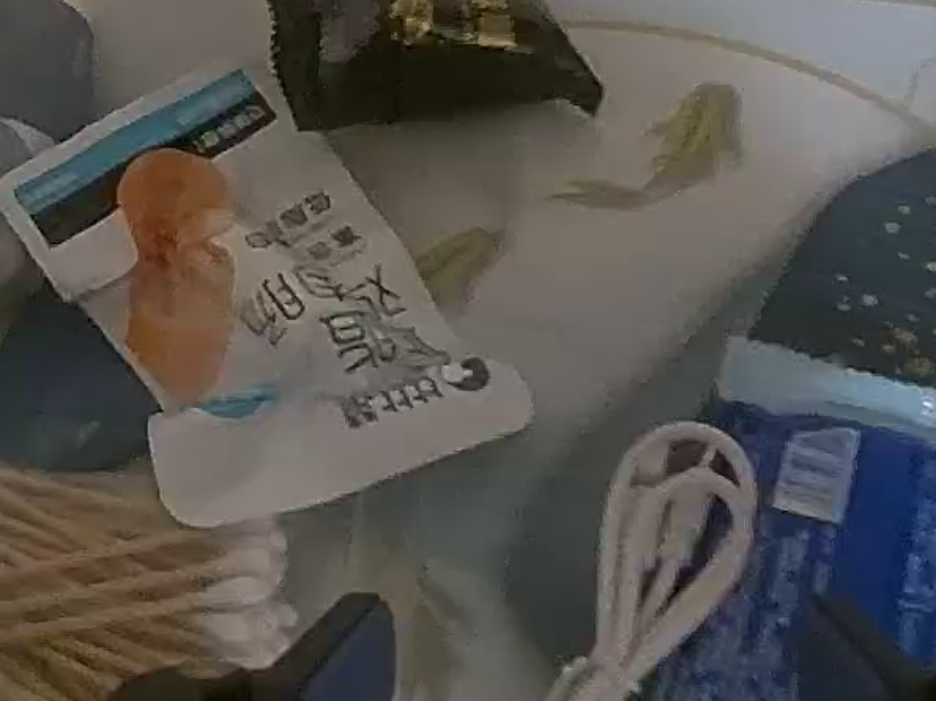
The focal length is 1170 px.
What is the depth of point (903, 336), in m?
0.221
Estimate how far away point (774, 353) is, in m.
0.205
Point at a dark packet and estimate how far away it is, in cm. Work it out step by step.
Pixel: (390, 33)
Opposite edges: (272, 43), (560, 26)
Apparent span = √((560 - 272)² + (43 - 26)²) = 289 px
Physical span ≈ 6.1 cm
Distance = focal length × physical span / apparent span = 1170 × 6.1 / 289 = 24.7 cm
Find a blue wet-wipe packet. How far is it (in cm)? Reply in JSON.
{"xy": [862, 460], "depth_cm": 19.3}
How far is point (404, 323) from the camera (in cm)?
21.3
